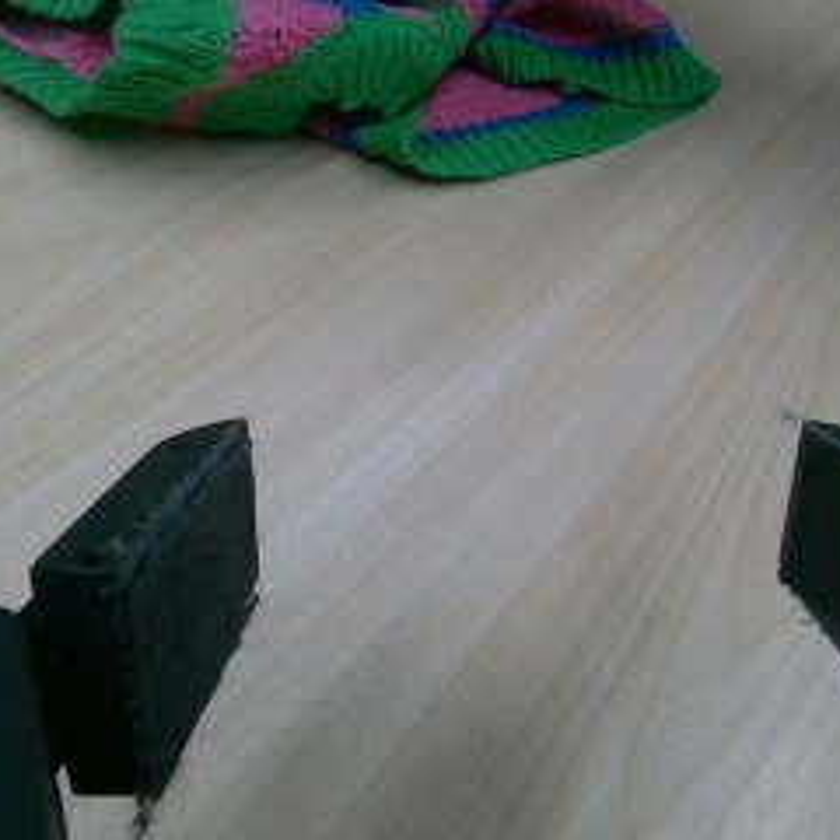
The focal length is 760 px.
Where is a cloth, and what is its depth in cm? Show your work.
Position in the image: (467, 89)
Endpoints: (12, 89), (715, 89)
Span in pixels = 715 - 12 = 703 px
Real span ~ 21.4 cm
Distance from the camera = focal length * real span / span in pixels = 760 * 21.4 / 703 = 23.1 cm
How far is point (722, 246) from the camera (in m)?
0.216
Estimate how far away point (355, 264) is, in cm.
19.1
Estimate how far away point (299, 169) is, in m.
0.210
